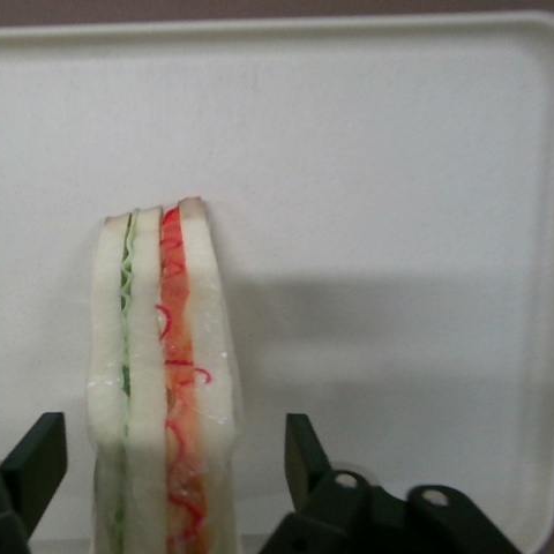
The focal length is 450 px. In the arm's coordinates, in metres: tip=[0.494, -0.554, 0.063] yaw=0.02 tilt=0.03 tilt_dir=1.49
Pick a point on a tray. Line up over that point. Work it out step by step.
Tray: pixel (382, 166)
Going straight down, the gripper lands at: (178, 426)
Error right in the picture ≈ 0.093 m
Error up in the picture ≈ 0.098 m
Picture right, in the arm's axes = (cos(yaw), sin(yaw)) = (cos(0.02), sin(0.02)) = (1.000, 0.020)
Picture up, in the arm's axes = (-sin(yaw), cos(yaw)) = (-0.020, 1.000)
Move = error right × picture right + error up × picture up = 0.093 × (1.000, 0.020) + 0.098 × (-0.020, 1.000) = (0.091, 0.100) m
Target = tip + move = (0.494, -0.554) + (0.091, 0.100) = (0.585, -0.454) m
Length of the move = √(0.091² + 0.100²) = 0.135 m
Lined up before the move (within 0.02 m)? 0.135 ≥ 0.02, so no
